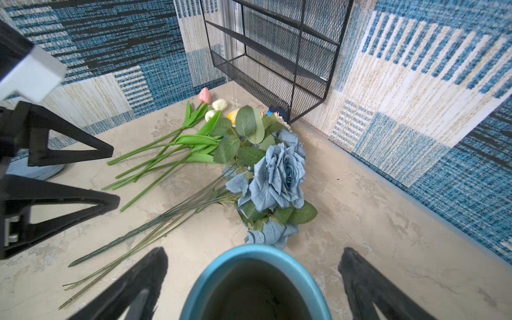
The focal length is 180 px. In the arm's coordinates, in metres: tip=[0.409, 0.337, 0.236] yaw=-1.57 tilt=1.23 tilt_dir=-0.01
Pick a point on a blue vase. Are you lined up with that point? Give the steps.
Blue vase: at (206, 287)
Spot straight below the gripper: (251, 261)
Offset right in the picture ≈ -0.023 m
Offset up in the picture ≈ -0.010 m
Picture right, in the arm's axes = (cos(yaw), sin(yaw)) = (cos(-1.57), sin(-1.57)) = (0.001, -1.000)
Picture up, in the arm's axes = (-sin(yaw), cos(yaw)) = (1.000, 0.001)
Move = offset right × picture right + offset up × picture up = -0.023 × (0.001, -1.000) + (-0.010) × (1.000, 0.001) = (-0.010, 0.023) m
Target = tip + move = (0.409, 0.337) + (-0.010, 0.023) = (0.399, 0.360) m
Length of the move = √((-0.010)² + 0.023²) = 0.025 m
Lined up (within 0.02 m)? 0.025 ≥ 0.02, so no
